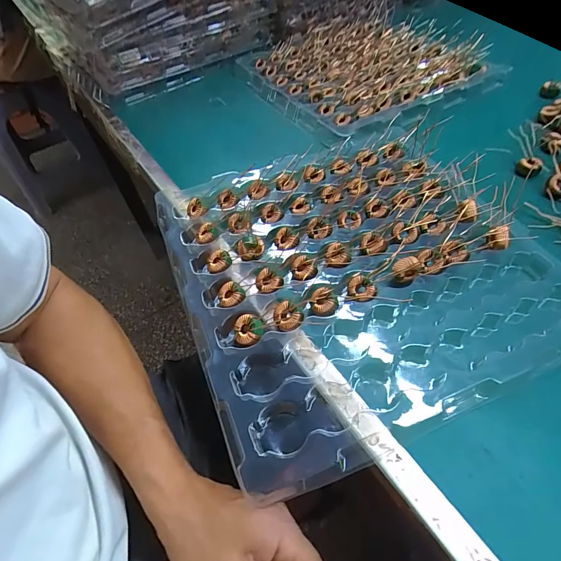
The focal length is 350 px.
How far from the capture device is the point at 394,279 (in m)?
0.280

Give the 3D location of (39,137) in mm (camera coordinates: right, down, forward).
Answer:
(-1028, -610, 1472)

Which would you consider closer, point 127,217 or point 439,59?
point 439,59

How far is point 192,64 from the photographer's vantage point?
56.9 cm

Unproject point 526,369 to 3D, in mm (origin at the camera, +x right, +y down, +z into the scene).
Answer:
(163, 59, 233)

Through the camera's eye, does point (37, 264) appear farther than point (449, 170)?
No

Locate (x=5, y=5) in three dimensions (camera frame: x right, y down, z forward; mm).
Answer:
(-783, -783, 985)

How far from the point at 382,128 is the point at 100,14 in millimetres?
400

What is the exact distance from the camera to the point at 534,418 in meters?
0.223

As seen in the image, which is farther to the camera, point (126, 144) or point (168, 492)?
point (126, 144)

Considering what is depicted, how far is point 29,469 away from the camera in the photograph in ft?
0.698

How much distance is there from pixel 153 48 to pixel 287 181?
0.366 m

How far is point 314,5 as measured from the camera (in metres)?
0.644

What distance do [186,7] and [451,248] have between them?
511mm

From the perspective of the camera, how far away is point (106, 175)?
4.770 feet

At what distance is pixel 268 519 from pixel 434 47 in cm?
64.3

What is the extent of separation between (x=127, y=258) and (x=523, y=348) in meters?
1.322

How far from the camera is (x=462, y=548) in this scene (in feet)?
0.595

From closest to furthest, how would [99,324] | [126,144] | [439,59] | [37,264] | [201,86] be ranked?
[37,264] < [99,324] < [126,144] < [439,59] < [201,86]

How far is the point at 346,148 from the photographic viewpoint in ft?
1.254

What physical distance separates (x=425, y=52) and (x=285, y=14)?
0.865 ft

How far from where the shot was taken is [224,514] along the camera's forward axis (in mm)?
235

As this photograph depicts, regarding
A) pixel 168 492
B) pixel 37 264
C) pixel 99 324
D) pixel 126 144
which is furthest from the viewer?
pixel 126 144
